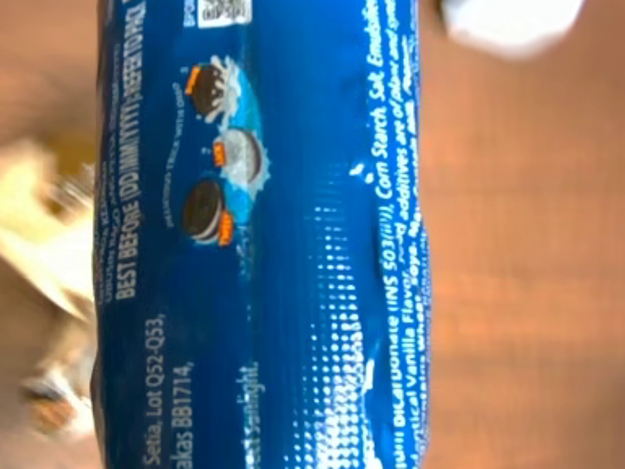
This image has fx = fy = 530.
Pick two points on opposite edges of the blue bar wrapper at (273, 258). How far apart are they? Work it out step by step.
Physical size ≈ 4.5 cm
Opposite edges: (95, 258), (427, 258)
Size in the image = 427 - 95 = 332 px
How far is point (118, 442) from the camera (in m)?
0.066
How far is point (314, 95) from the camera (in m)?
0.066
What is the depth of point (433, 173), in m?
0.443
